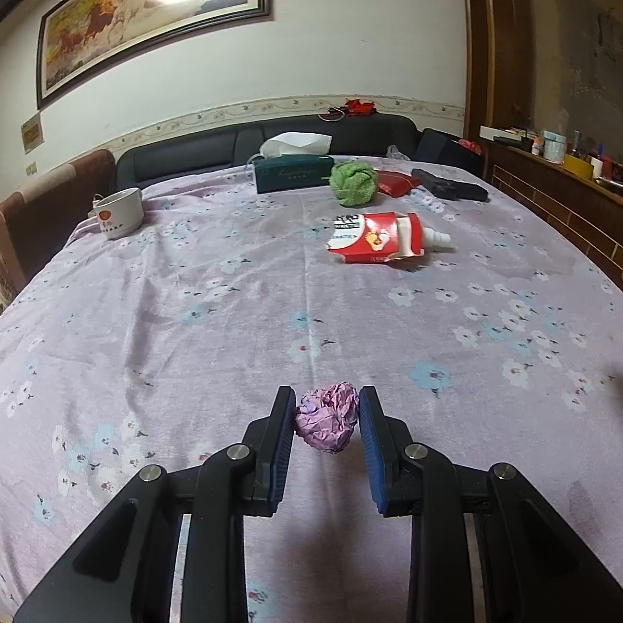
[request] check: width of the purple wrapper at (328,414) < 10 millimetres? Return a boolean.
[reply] False
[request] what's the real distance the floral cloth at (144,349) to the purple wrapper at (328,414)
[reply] Around 165 millimetres.
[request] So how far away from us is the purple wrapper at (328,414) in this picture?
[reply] Around 103 millimetres.
